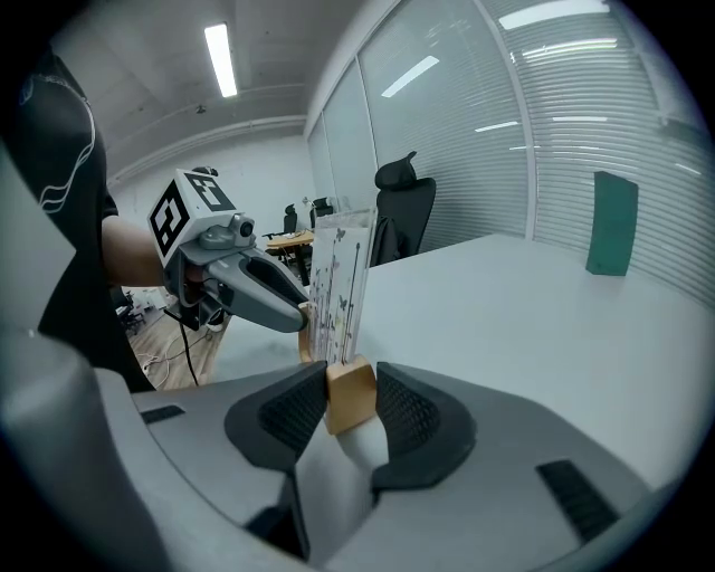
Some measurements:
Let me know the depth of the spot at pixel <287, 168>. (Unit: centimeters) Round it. 287 centimeters or so.
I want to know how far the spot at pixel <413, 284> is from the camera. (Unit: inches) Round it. Roughly 13 inches.
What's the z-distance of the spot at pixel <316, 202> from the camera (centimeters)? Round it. Around 267 centimeters.
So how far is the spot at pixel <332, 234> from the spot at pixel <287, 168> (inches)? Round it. Just about 149 inches.
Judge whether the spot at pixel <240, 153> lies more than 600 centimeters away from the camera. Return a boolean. False
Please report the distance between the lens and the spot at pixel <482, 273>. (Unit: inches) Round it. Approximately 13 inches.
